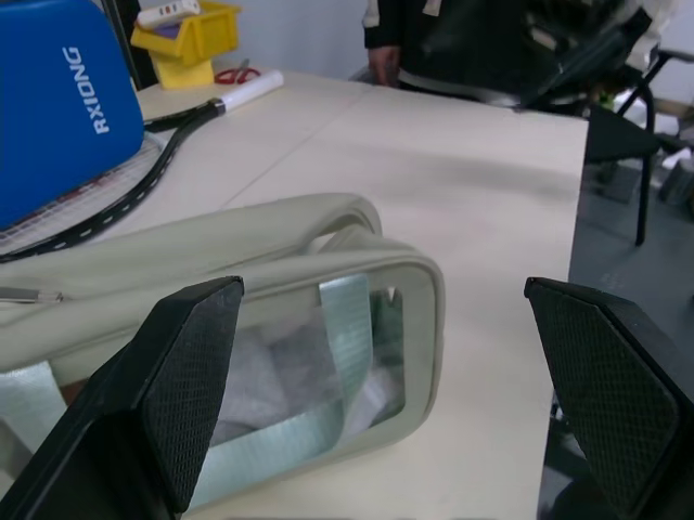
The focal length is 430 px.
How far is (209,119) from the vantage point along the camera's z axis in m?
0.68

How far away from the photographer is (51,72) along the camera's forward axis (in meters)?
0.44

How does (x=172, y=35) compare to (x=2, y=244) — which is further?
(x=172, y=35)

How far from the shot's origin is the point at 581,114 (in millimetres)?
803

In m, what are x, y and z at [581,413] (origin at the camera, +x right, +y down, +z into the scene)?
(0.043, 0.028, 0.078)

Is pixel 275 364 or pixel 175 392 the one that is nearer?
pixel 175 392

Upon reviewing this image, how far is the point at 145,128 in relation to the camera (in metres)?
0.63

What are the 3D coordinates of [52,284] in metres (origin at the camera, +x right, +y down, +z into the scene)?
(-0.140, 0.011, 0.200)

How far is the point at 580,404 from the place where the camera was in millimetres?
79

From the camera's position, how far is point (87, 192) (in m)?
0.51

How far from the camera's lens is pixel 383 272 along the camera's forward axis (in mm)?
208

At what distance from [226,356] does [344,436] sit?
0.18 metres

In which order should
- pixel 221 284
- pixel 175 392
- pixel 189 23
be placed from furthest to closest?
1. pixel 189 23
2. pixel 221 284
3. pixel 175 392

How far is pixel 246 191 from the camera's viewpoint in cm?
52.5

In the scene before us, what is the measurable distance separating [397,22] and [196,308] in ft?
3.01

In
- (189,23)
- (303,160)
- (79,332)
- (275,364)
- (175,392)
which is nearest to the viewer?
(175,392)

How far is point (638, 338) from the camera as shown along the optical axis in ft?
0.22

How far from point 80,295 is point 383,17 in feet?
2.77

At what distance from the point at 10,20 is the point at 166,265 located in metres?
0.37

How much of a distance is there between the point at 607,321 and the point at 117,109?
587mm

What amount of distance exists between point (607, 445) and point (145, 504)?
0.243ft

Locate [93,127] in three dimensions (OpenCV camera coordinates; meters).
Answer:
(-0.297, -0.158, 0.493)

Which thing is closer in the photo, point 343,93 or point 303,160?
point 303,160
